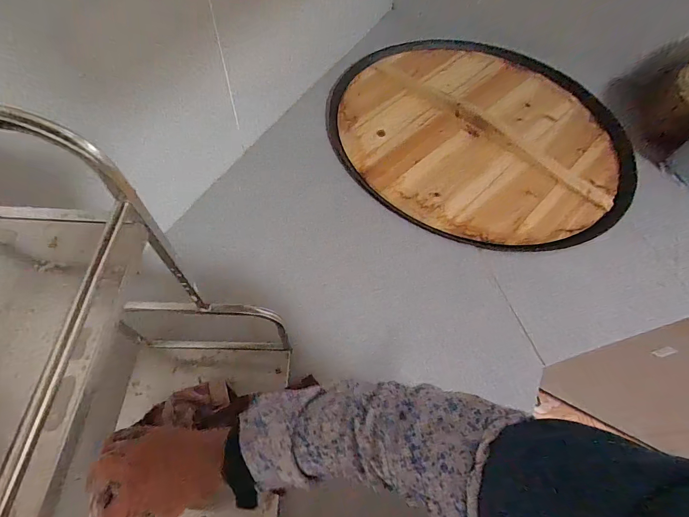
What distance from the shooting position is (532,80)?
3.066ft

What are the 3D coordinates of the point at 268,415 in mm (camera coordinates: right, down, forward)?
(-75, 154, 341)

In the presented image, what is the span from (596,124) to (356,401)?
92.6cm

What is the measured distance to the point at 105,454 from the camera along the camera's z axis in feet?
1.320

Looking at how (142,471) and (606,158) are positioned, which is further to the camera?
(606,158)

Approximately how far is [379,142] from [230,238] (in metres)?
0.406

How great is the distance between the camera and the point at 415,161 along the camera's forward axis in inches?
30.60

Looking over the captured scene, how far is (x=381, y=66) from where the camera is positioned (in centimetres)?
95.7

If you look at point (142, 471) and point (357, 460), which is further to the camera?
point (142, 471)

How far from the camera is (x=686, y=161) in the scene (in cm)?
76.0

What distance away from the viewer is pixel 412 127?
82.8 cm

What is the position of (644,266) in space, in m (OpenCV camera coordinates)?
(0.756, 0.020, 0.873)

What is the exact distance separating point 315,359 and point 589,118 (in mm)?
875

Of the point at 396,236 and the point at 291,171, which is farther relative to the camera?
the point at 291,171

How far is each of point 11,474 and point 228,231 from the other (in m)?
0.532

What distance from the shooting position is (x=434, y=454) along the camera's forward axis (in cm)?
24.5

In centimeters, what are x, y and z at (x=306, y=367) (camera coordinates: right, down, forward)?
(-5.8, 16.8, 53.3)

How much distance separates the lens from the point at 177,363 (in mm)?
492

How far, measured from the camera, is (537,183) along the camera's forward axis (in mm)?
767

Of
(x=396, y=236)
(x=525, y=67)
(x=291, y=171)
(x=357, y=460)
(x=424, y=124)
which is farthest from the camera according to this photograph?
(x=525, y=67)

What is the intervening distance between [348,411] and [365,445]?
1.26 inches

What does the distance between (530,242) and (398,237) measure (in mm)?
283

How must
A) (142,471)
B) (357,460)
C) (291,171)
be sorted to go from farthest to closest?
(291,171)
(142,471)
(357,460)
